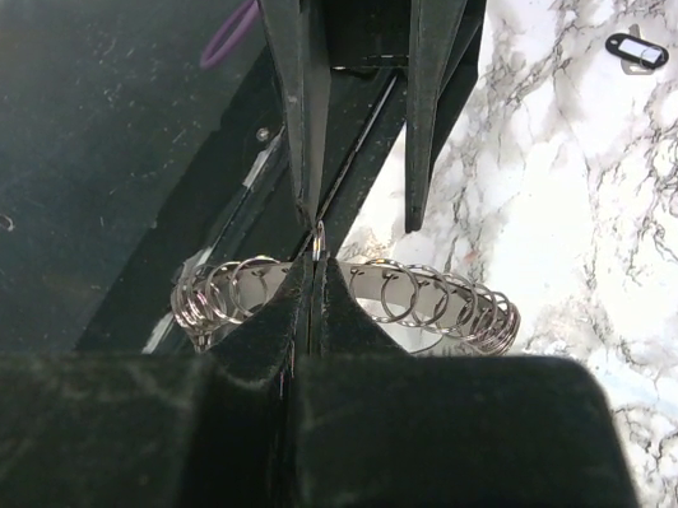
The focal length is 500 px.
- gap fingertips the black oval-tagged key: 39 centimeters
